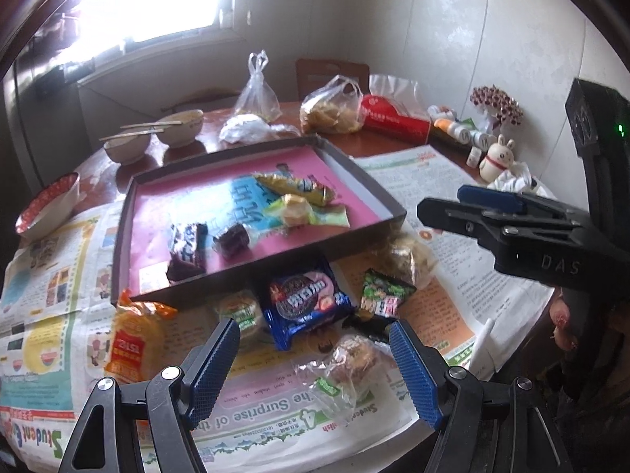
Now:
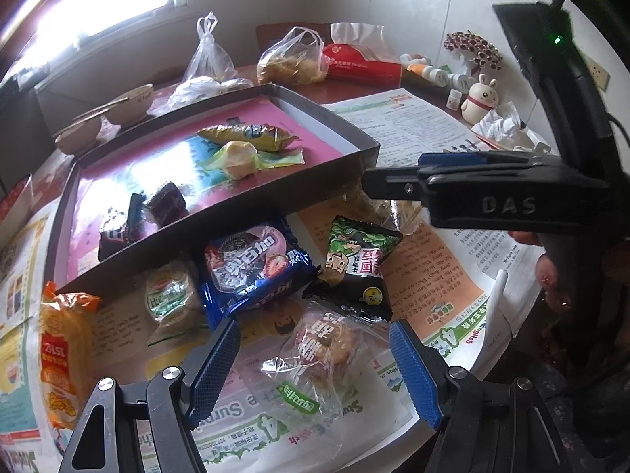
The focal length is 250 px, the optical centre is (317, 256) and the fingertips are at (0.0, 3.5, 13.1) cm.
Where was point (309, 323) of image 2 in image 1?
[343, 341]
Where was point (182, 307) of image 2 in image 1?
[252, 326]
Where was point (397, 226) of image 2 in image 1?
[413, 281]
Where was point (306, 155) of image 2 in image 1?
[348, 215]
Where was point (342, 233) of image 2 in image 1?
[372, 282]
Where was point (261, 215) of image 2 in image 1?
[311, 260]
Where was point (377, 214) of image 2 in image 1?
[399, 270]
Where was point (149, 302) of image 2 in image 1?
[222, 318]
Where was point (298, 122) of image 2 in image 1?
[340, 178]
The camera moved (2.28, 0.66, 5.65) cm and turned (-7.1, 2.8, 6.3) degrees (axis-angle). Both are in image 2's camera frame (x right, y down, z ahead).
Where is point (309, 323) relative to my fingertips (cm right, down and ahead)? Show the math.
In image 1: (343, 341)
Lens distortion: too large to triangulate
Estimated depth ≈ 12.0 cm
Right of the camera = (x - centre x) × depth / focal length = (309 - 317) × 12.0 / 250 = -0.4 cm
Down from the camera = (y - centre y) × depth / focal length = (323 - 256) × 12.0 / 250 = 3.2 cm
From the fingertips = (right, down, depth) - fingertips = (-0.4, 3.2, 12.0) - (0.0, 3.5, 13.1) = (-0.4, -0.3, -1.1) cm
Would the fingertips close on that exact spot? yes
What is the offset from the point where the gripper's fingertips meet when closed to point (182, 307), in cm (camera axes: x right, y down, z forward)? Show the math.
In image 1: (252, 326)
Lens distortion: too large to triangulate
Estimated depth ≈ 12.0 cm
Right of the camera ≈ -7.4 cm
Down from the camera ≈ 2.8 cm
From the fingertips = (right, down, depth) - fingertips = (-7.4, 2.8, 12.0) - (0.0, 3.5, 13.1) = (-7.4, -0.7, -1.1) cm
Would the fingertips close on that exact spot? no
